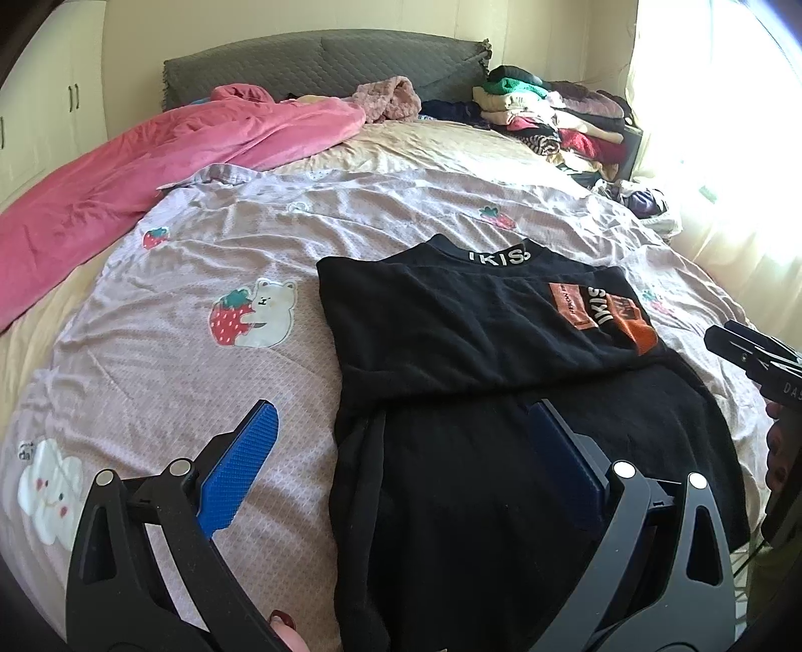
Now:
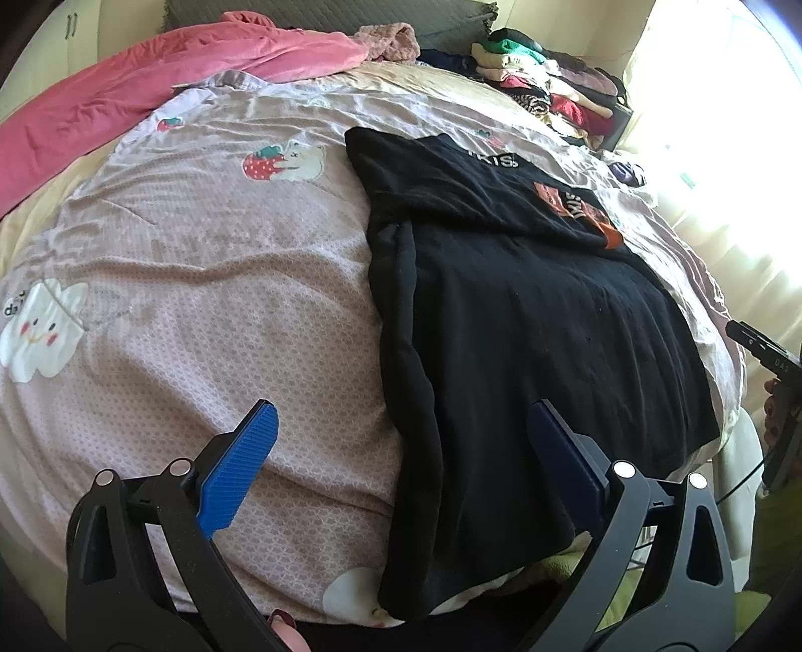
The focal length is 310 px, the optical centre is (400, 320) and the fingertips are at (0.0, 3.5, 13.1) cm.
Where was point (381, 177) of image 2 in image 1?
[353, 342]
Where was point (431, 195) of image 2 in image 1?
[411, 368]
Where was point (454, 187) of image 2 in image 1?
[441, 343]
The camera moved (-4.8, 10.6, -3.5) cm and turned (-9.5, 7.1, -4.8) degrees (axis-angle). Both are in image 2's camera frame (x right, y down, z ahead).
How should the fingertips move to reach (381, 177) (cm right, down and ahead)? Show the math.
In image 1: (353, 342)
Lens distortion: too large to triangulate
Depth by eye ≈ 26.6 cm
Right of the camera ≈ -1.8 cm
Down from the camera ≈ -13.2 cm
From the fingertips = (right, down, depth) - fingertips = (-1.8, -13.2, 26.6) - (0.0, 3.5, 13.1) = (-1.8, -16.7, 13.5) cm
Between the fingers? no
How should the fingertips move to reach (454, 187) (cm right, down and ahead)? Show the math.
In image 1: (441, 343)
Lens distortion: too large to triangulate
Depth by eye ≈ 27.1 cm
Right of the camera ≈ 5.1 cm
Down from the camera ≈ -12.6 cm
From the fingertips = (right, down, depth) - fingertips = (5.1, -12.6, 27.1) - (0.0, 3.5, 13.1) = (5.1, -16.1, 14.0) cm
Between the fingers? no
